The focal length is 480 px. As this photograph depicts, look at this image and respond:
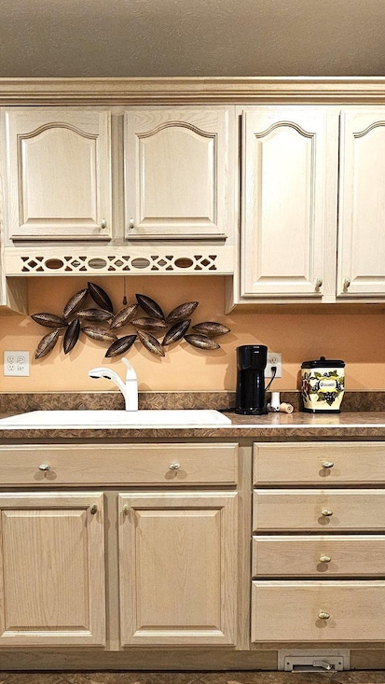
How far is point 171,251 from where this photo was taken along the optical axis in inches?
79.1

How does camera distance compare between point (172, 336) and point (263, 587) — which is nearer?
point (263, 587)

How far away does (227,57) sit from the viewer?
2238 mm

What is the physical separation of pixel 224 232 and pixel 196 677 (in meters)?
1.74

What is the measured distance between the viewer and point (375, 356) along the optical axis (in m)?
2.36

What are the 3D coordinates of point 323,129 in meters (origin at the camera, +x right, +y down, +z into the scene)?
(0.51, -0.83, 2.05)

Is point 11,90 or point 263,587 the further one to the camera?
point 11,90

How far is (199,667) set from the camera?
1.69 metres

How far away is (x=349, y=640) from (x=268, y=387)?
1.11 metres

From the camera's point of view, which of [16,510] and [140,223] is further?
[140,223]

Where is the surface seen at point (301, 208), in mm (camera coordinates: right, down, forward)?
(436, -523, 2037)

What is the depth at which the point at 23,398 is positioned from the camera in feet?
7.24

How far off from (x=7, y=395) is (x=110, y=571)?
99 cm

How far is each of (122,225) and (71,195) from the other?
23 centimetres

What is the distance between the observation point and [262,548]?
5.51 ft

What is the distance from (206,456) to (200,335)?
2.51ft

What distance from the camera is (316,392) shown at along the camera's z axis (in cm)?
210

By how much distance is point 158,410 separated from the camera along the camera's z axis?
2.24 meters

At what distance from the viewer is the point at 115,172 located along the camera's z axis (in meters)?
2.01

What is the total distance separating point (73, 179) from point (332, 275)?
1.12 m

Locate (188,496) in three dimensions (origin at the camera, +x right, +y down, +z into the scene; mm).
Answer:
(-14, 569, 1681)
